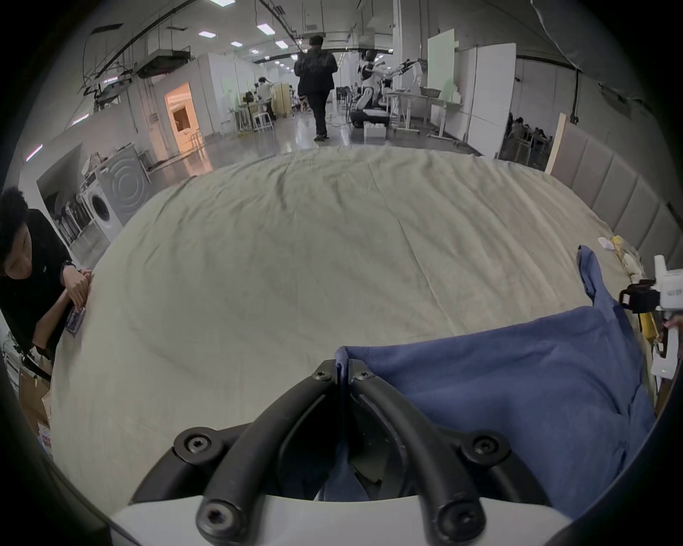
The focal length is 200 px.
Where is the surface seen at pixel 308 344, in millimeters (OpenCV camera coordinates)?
(-31, 65, 177)

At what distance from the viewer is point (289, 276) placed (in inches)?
9.15

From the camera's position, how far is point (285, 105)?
470.8 centimetres

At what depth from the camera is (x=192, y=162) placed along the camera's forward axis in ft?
10.215

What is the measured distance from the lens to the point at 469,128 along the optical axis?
219.9 cm

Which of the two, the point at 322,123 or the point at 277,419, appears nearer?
the point at 277,419

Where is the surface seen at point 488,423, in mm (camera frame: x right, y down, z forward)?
(120, 122, 106)

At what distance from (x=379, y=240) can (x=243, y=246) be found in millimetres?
195

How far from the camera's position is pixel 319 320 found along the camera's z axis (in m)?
0.194

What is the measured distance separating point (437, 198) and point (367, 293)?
0.854 ft

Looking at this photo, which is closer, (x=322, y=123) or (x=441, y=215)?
(x=441, y=215)

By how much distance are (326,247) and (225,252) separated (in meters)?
0.151

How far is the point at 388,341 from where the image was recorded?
0.577 ft

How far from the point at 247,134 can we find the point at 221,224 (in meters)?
5.330

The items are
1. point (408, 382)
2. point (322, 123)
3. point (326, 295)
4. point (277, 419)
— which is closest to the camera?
point (277, 419)

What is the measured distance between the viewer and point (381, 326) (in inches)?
7.32

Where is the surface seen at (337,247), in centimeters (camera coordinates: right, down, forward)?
(-0.6, -3.5, 26.1)

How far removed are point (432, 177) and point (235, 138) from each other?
5416 millimetres

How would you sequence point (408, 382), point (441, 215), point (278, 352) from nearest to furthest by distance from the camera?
point (408, 382) < point (278, 352) < point (441, 215)

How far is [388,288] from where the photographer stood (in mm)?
214

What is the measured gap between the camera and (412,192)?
0.356 meters

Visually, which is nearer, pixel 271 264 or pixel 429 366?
pixel 429 366

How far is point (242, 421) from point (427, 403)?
153mm
